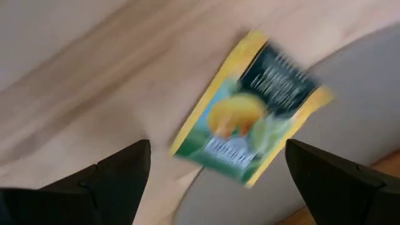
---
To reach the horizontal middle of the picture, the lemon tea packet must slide left.
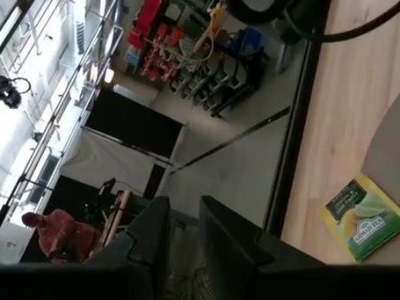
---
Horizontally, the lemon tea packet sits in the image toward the right.
